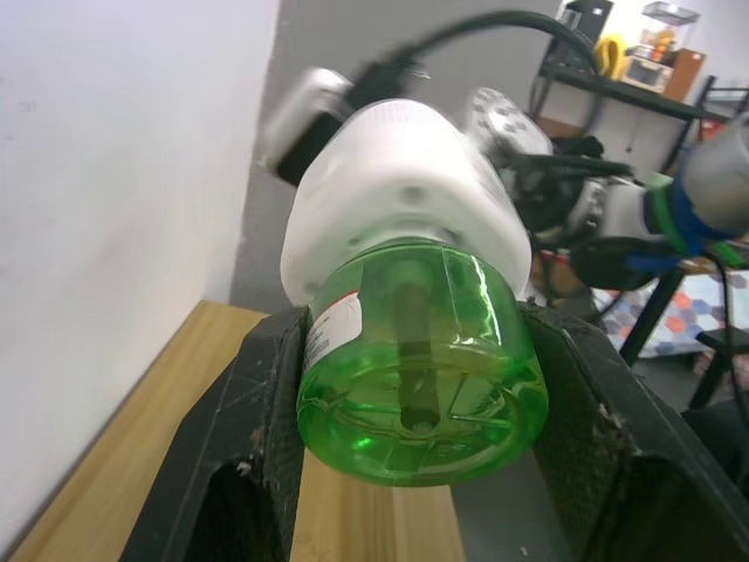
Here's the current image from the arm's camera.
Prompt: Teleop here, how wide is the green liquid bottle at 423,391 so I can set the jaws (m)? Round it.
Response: 0.04 metres.

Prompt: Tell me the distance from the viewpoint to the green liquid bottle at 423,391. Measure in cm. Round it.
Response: 7 centimetres.

